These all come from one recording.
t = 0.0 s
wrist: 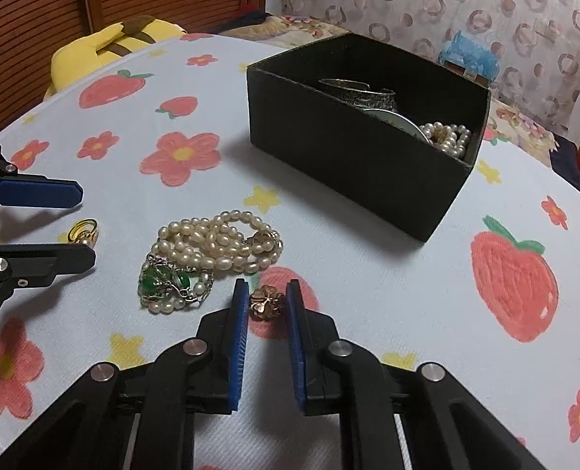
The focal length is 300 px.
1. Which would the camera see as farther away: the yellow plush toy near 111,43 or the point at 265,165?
Looks like the yellow plush toy near 111,43.
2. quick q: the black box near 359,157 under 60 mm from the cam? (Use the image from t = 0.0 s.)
no
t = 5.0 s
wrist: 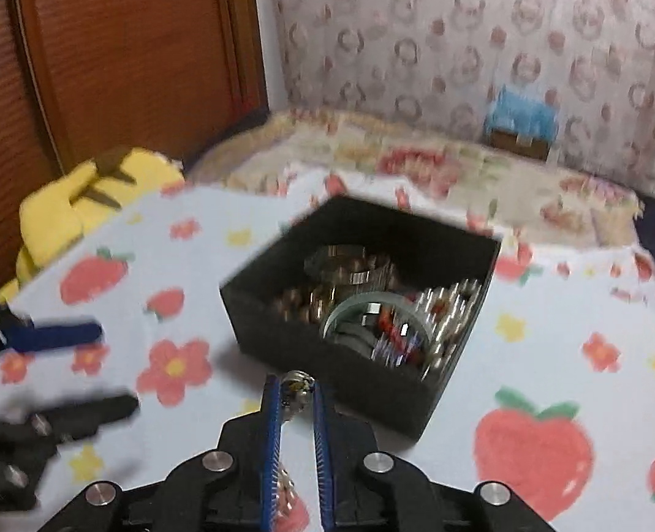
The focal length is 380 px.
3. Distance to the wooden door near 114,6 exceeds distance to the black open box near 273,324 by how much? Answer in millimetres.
The gap is 506 mm.
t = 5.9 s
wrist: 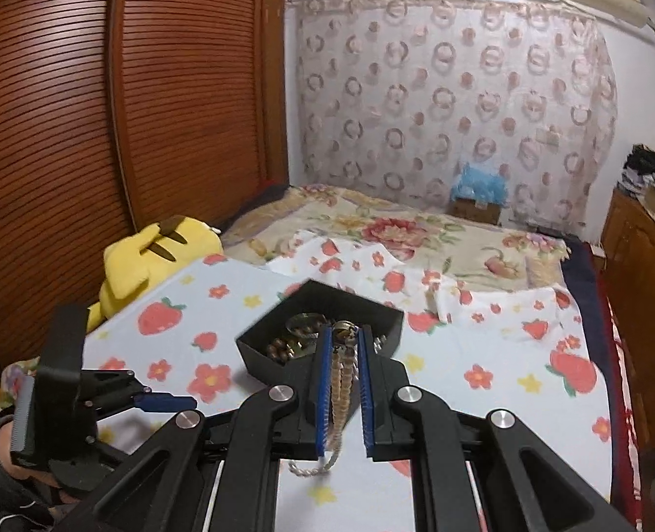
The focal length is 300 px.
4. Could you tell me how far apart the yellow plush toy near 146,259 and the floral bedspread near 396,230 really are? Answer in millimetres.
It comes to 961 mm.
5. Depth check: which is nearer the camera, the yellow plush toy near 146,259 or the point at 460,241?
Going with the yellow plush toy near 146,259.
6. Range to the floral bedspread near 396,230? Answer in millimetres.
1250 mm.
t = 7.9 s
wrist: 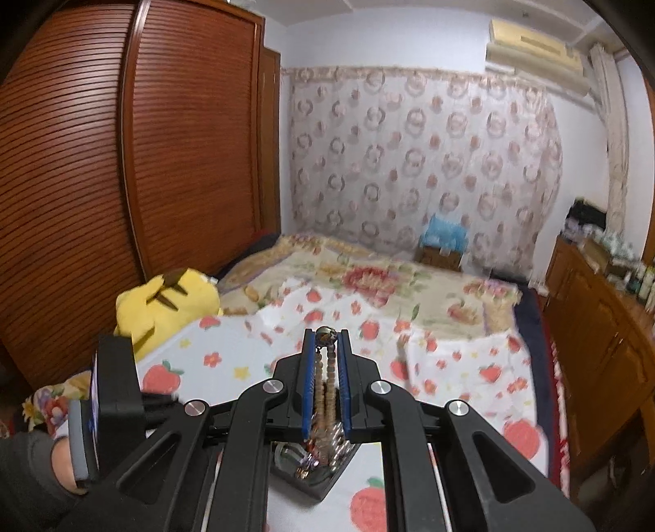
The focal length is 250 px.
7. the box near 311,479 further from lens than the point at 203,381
no
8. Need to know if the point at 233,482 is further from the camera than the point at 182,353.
no
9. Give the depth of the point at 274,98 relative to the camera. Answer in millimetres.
1761 mm, roughly.
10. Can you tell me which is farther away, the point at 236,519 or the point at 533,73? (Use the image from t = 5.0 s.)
Looks like the point at 533,73.
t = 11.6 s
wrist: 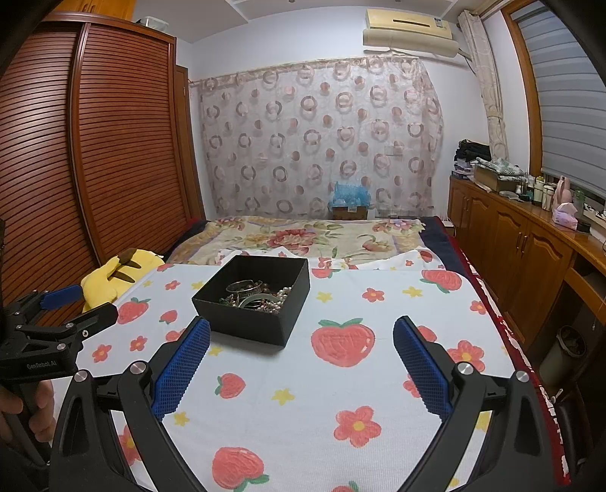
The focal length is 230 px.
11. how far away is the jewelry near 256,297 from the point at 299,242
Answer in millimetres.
It comes to 952 mm.
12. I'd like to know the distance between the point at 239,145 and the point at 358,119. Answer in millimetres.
1151 mm or so.
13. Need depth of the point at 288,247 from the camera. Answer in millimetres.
Roughly 1216 mm.
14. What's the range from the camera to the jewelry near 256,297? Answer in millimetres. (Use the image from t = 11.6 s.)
I'd estimate 335 mm.
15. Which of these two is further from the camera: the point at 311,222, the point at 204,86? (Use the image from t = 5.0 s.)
The point at 204,86 is more distant.
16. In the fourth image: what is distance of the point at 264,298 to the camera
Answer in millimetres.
It's 1005 mm away.
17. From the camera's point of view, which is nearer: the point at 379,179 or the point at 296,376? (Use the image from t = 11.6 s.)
Going with the point at 296,376.
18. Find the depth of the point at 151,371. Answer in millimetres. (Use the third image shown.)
About 316 mm from the camera.
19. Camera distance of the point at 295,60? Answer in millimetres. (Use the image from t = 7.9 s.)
The depth is 1660 mm.
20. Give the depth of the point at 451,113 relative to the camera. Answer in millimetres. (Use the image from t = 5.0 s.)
It's 1878 mm away.
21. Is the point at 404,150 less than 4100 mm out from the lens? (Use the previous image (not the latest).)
yes
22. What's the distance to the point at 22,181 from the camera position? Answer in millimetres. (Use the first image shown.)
About 114 mm.
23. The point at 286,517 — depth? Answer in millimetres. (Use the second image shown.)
That's 154 mm.
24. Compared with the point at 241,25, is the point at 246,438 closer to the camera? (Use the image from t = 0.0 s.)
yes
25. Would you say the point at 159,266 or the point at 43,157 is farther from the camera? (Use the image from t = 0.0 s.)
It would be the point at 43,157.
